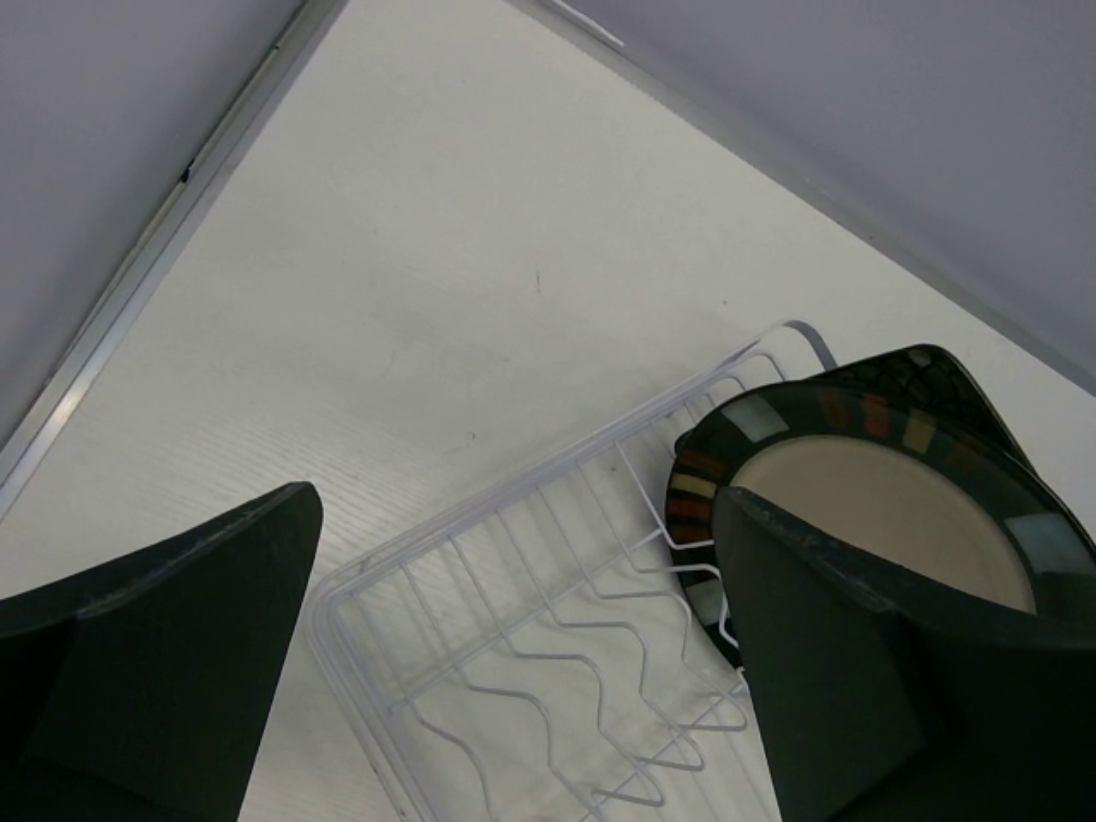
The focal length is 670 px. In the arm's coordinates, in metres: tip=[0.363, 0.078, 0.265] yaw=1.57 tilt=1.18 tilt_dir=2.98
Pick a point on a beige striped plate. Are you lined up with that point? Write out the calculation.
Beige striped plate: pixel (874, 506)
Where the gripper would land, going straight down: (368, 561)
Offset right in the image ≈ 0.220 m
Offset up in the image ≈ 0.025 m
Image right, in the arm's axes = (cos(yaw), sin(yaw)) = (cos(1.57), sin(1.57)) = (0.001, 1.000)
Image up, in the arm's axes = (-sin(yaw), cos(yaw)) = (-1.000, 0.001)
Move = offset right · image right + offset up · image up = 0.220 · (0.001, 1.000) + 0.025 · (-1.000, 0.001) = (-0.025, 0.220) m
Goal = tip + move = (0.363, 0.078) + (-0.025, 0.220) = (0.338, 0.298) m
Distance to move = √((-0.025)² + 0.220²) = 0.221 m
Lined up (within 0.02 m)? 0.221 ≥ 0.02, so no
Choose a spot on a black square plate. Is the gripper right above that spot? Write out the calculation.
Black square plate: pixel (935, 363)
Where the gripper would land, going straight down: (368, 561)
Offset right in the image ≈ 0.194 m
Offset up in the image ≈ 0.073 m
Image right, in the arm's axes = (cos(yaw), sin(yaw)) = (cos(1.57), sin(1.57)) = (0.001, 1.000)
Image up, in the arm's axes = (-sin(yaw), cos(yaw)) = (-1.000, 0.001)
Move = offset right · image right + offset up · image up = 0.194 · (0.001, 1.000) + 0.073 · (-1.000, 0.001) = (-0.073, 0.194) m
Goal = tip + move = (0.363, 0.078) + (-0.073, 0.194) = (0.290, 0.272) m
Distance to move = √((-0.073)² + 0.194²) = 0.207 m
Lined up (within 0.02 m)? 0.207 ≥ 0.02, so no
